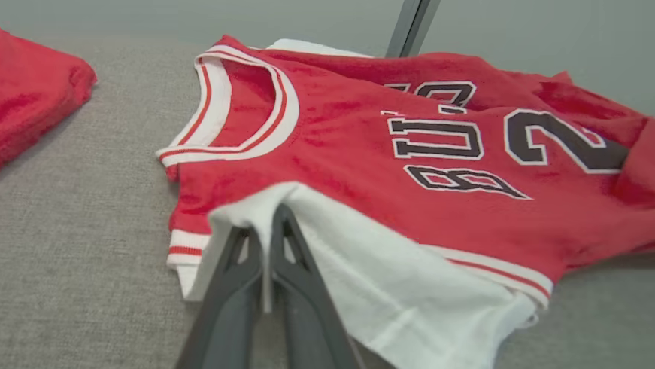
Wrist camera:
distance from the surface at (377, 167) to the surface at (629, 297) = 15 centimetres.
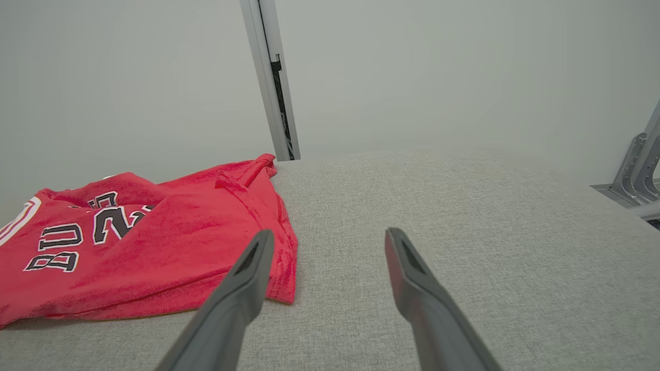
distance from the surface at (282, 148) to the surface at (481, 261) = 61 centimetres.
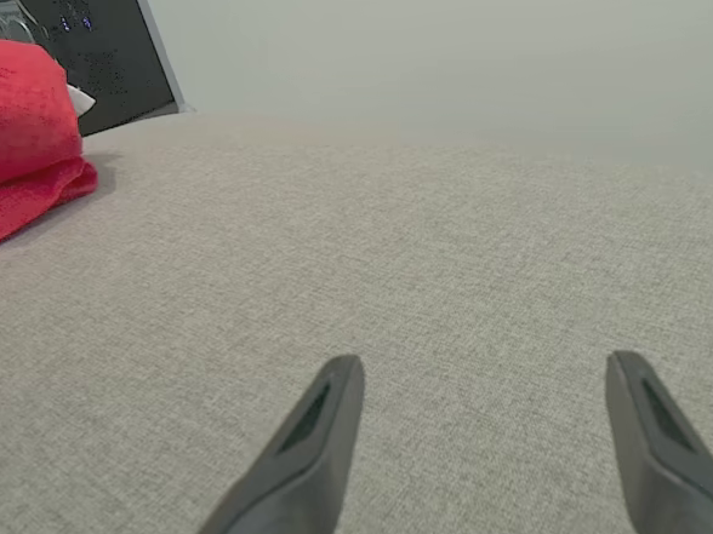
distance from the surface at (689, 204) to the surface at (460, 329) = 14 centimetres.
